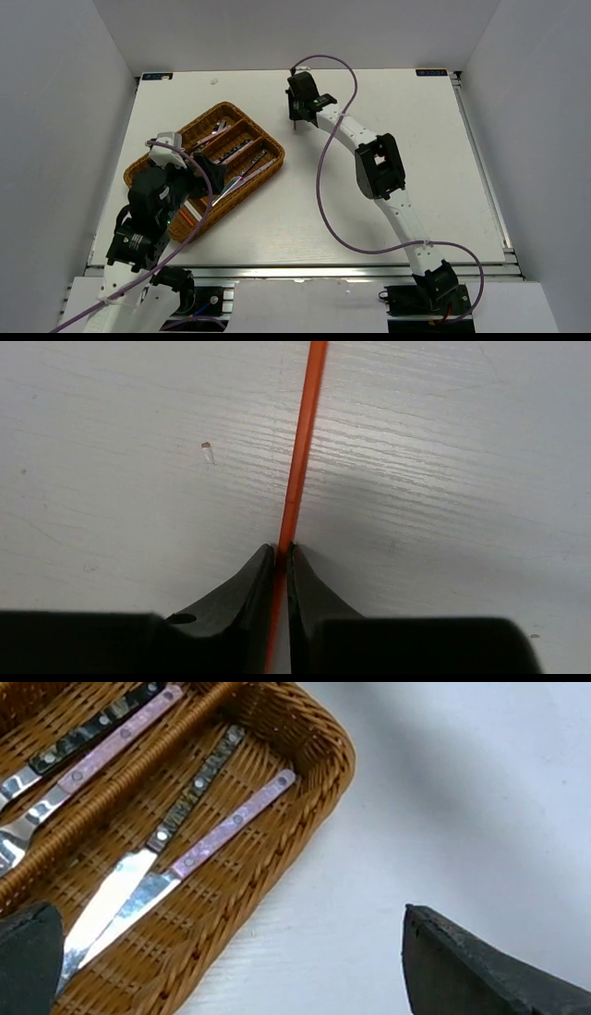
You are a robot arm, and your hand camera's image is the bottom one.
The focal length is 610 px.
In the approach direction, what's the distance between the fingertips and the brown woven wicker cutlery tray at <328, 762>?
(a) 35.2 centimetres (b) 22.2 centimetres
(b)
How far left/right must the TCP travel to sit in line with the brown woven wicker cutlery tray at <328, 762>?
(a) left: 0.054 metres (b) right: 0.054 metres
(b)
